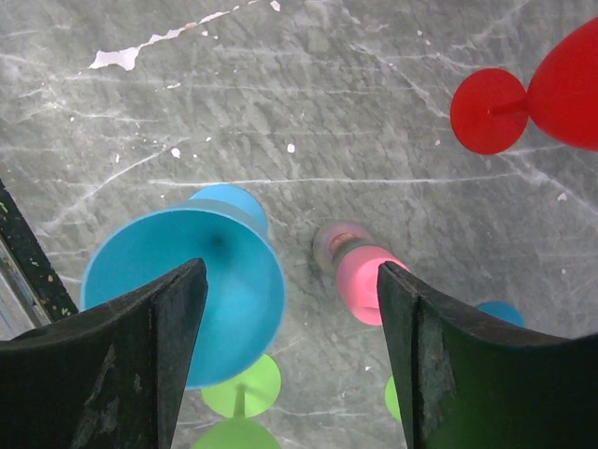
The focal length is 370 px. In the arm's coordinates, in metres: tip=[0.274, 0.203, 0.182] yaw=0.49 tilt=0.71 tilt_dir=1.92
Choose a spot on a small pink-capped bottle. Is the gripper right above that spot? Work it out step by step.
Small pink-capped bottle: pixel (348, 254)
Going straight down, the gripper lands at: (279, 206)
Gap right in the image ≈ 0.038 m
Gap up in the image ≈ -0.018 m
Image right, in the arm's axes = (cos(yaw), sin(yaw)) = (cos(0.49), sin(0.49)) = (0.882, 0.471)
Image up, in the arm's axes = (-sin(yaw), cos(yaw)) = (-0.471, 0.882)
Move = gap right × image right + gap up × image up = 0.038 × (0.882, 0.471) + (-0.018) × (-0.471, 0.882) = (0.042, 0.002) m
Target = tip + move = (0.274, 0.203) + (0.042, 0.002) = (0.316, 0.205) m
Length of the move = √(0.042² + 0.002²) = 0.042 m
Lined up (within 0.02 m)? 0.042 ≥ 0.02, so no
